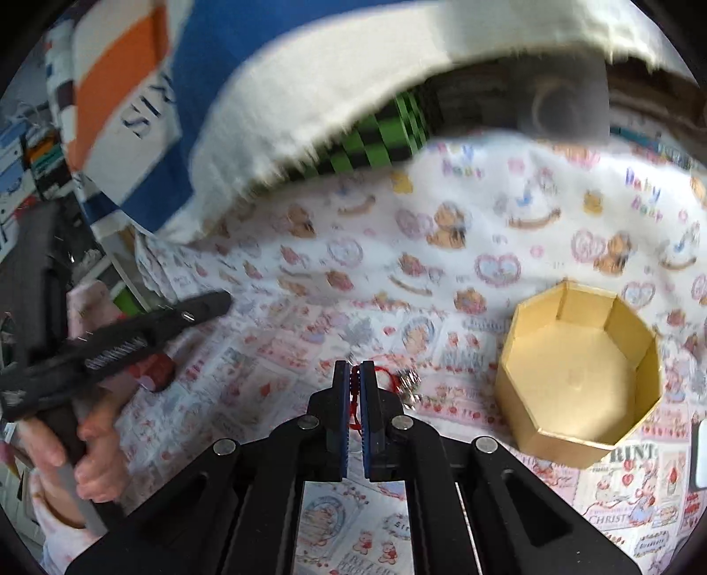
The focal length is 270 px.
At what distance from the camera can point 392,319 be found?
0.820 ft

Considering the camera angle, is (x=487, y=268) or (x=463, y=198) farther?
(x=487, y=268)

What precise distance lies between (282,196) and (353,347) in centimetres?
15.1

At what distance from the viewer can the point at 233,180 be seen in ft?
0.44

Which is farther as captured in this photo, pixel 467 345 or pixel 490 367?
pixel 467 345

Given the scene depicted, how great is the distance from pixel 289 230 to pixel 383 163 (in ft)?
0.44

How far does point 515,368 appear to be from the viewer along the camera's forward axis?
168 mm

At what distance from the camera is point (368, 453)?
7.0 centimetres

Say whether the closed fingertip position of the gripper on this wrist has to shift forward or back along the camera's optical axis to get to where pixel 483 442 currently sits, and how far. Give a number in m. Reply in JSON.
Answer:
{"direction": "back", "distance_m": 0.063}

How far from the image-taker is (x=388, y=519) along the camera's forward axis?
0.12m

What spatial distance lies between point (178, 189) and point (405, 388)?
29.2cm

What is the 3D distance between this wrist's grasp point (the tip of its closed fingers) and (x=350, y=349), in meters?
0.11

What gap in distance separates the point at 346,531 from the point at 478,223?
0.719 ft

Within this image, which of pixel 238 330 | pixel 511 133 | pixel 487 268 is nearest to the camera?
pixel 511 133

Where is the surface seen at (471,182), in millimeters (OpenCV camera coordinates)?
(75, -73, 150)

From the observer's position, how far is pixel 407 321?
0.24 m

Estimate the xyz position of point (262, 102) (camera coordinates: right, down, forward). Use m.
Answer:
(-0.038, -0.081, 0.087)

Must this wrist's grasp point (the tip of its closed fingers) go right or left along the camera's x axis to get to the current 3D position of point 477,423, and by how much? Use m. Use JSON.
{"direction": "right", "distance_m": 0.080}

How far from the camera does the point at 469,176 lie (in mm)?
147

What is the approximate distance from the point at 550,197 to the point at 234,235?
31.8cm

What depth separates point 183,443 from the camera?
0.654ft

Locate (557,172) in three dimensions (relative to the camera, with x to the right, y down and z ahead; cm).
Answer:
(12.1, -7.4, 11.4)

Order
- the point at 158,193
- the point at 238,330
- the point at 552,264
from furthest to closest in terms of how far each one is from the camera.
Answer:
1. the point at 238,330
2. the point at 158,193
3. the point at 552,264

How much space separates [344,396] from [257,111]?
4.75 inches

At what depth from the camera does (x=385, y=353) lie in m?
0.22

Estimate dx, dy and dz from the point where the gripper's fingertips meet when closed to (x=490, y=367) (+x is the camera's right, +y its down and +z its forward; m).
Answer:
(0.101, 0.015, 0.051)

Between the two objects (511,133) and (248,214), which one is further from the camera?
(248,214)
